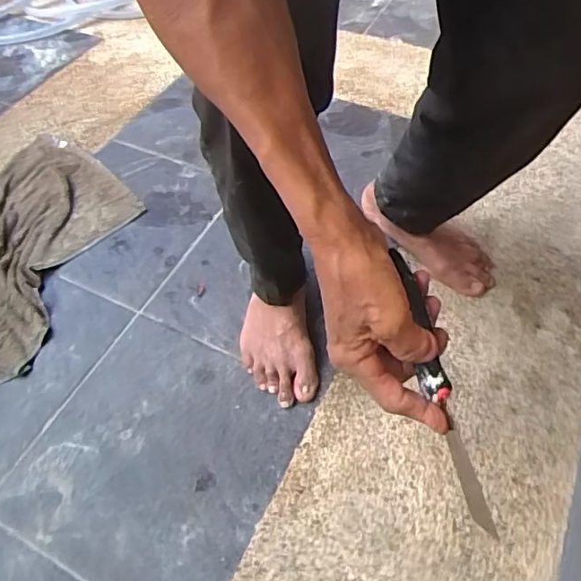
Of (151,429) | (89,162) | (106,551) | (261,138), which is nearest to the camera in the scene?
(261,138)

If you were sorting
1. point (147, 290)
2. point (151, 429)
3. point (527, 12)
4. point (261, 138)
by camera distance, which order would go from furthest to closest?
point (147, 290) > point (151, 429) > point (527, 12) > point (261, 138)

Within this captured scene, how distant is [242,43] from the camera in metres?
0.320

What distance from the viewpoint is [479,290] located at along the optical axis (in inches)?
31.36

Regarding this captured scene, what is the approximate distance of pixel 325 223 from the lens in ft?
1.129

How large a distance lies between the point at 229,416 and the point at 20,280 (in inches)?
14.88

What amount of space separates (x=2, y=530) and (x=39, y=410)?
0.454 ft

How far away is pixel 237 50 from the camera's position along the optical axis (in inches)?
12.61

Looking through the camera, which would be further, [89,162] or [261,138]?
[89,162]

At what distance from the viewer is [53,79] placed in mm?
1189

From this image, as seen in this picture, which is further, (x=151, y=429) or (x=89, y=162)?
(x=89, y=162)

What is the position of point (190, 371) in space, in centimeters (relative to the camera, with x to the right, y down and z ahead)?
(-13.5, 10.6, 75.7)

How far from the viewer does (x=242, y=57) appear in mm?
322

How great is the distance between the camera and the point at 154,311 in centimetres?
81.2

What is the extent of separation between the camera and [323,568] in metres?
0.616

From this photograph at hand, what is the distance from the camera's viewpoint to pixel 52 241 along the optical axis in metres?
0.883

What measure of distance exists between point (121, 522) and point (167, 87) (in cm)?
84.8

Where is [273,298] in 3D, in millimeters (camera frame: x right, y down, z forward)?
(-22, 7, 713)

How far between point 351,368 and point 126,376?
46.1 cm

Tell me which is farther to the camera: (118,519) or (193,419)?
(193,419)

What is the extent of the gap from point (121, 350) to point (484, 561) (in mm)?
515

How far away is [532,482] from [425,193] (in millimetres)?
366

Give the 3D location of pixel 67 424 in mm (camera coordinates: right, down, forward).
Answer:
(-281, 166, 716)
